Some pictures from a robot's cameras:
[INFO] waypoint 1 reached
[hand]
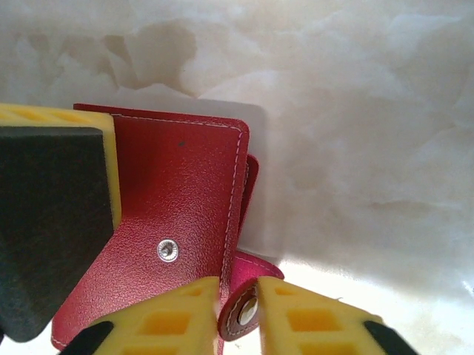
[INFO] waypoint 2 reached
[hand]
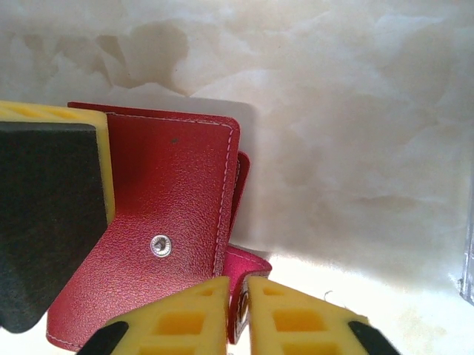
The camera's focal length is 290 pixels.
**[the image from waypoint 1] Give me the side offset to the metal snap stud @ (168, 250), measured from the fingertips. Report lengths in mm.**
Estimate: 28 millimetres to the left.

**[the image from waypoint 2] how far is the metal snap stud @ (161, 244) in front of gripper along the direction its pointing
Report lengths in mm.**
Approx. 24 millimetres.

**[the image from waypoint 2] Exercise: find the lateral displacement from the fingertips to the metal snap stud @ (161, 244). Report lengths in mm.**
That's 31 millimetres to the left.

